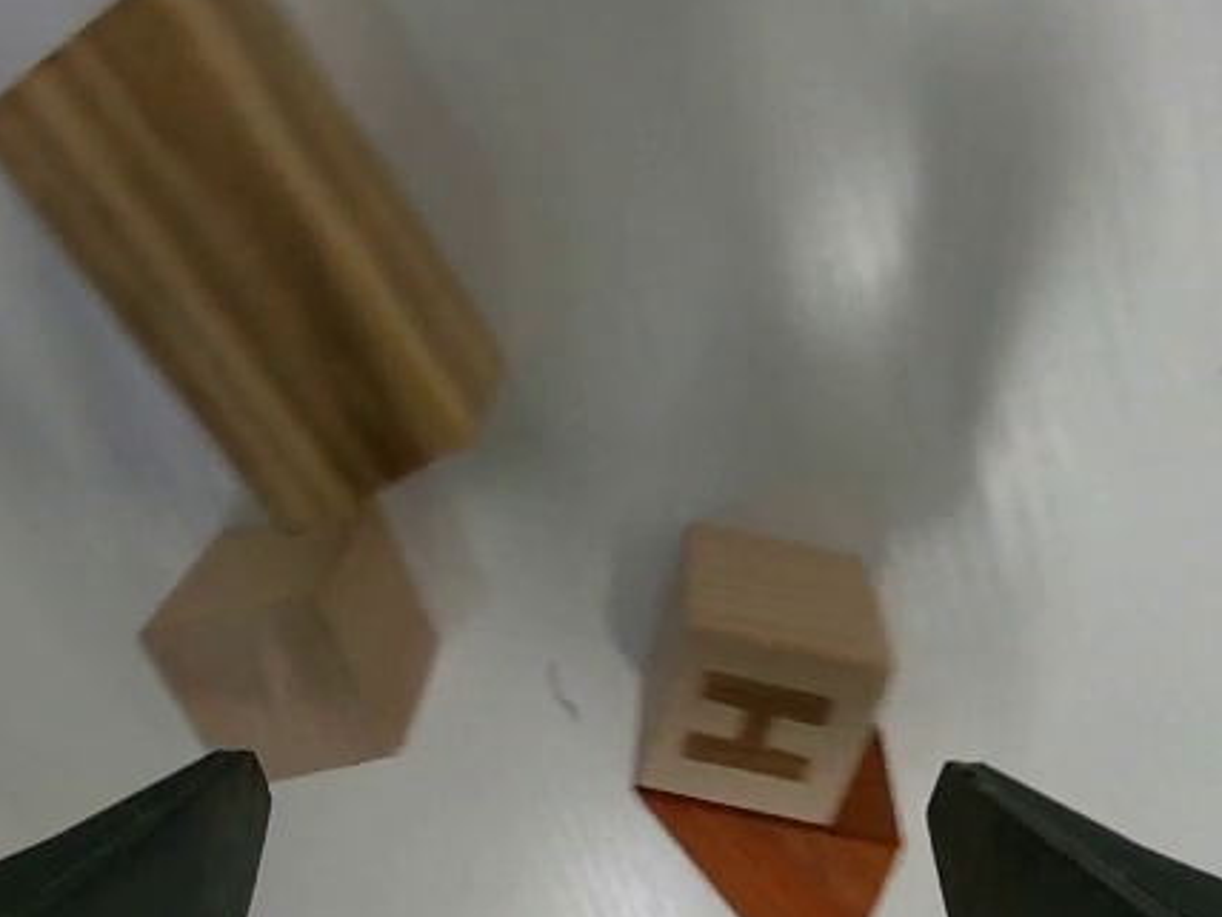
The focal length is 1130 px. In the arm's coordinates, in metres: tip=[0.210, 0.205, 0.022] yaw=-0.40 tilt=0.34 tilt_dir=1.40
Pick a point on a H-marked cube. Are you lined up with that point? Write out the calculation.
H-marked cube: pixel (769, 678)
Spot straight below the gripper: (609, 628)
Offset right in the image ≈ 0.024 m
Offset up in the image ≈ 0.010 m (measured parallel to the ground, though from here the point appears below the landing spot)
Image right, in the arm's axes = (cos(yaw), sin(yaw)) = (cos(-0.40), sin(-0.40)) = (0.921, -0.389)
Image up, in the arm's axes = (-sin(yaw), cos(yaw)) = (0.389, 0.921)
Move = offset right × image right + offset up × image up = 0.024 × (0.921, -0.389) + 0.010 × (0.389, 0.921) = (0.026, 0.000) m
Goal = tip + move = (0.210, 0.205) + (0.026, 0.000) = (0.236, 0.205) m
Distance to move = √(0.026² + 0.000²) = 0.026 m
Lined up (within 0.02 m)? 0.026 ≥ 0.02, so no
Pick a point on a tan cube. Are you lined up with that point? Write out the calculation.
Tan cube: pixel (292, 644)
Spot straight below the gripper: (609, 628)
Offset right in the image ≈ -0.041 m
Offset up in the image ≈ 0.013 m
Image right, in the arm's axes = (cos(yaw), sin(yaw)) = (cos(-0.40), sin(-0.40)) = (0.921, -0.389)
Image up, in the arm's axes = (-sin(yaw), cos(yaw)) = (0.389, 0.921)
Move = offset right × image right + offset up × image up = -0.041 × (0.921, -0.389) + 0.013 × (0.389, 0.921) = (-0.033, 0.028) m
Goal = tip + move = (0.210, 0.205) + (-0.033, 0.028) = (0.177, 0.233) m
Distance to move = √((-0.033)² + 0.028²) = 0.043 m
Lined up (within 0.02 m)? 0.043 ≥ 0.02, so no
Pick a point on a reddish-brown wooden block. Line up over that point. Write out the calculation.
Reddish-brown wooden block: pixel (800, 881)
Spot straight below the gripper: (609, 628)
Offset right in the image ≈ 0.032 m
Offset up in the image ≈ -0.027 m
Image right, in the arm's axes = (cos(yaw), sin(yaw)) = (cos(-0.40), sin(-0.40)) = (0.921, -0.389)
Image up, in the arm's axes = (-sin(yaw), cos(yaw)) = (0.389, 0.921)
Move = offset right × image right + offset up × image up = 0.032 × (0.921, -0.389) + (-0.027) × (0.389, 0.921) = (0.019, -0.037) m
Goal = tip + move = (0.210, 0.205) + (0.019, -0.037) = (0.229, 0.168) m
Distance to move = √(0.019² + (-0.037)²) = 0.042 m
Lined up before moving (within 0.02 m)? 0.042 ≥ 0.02, so no
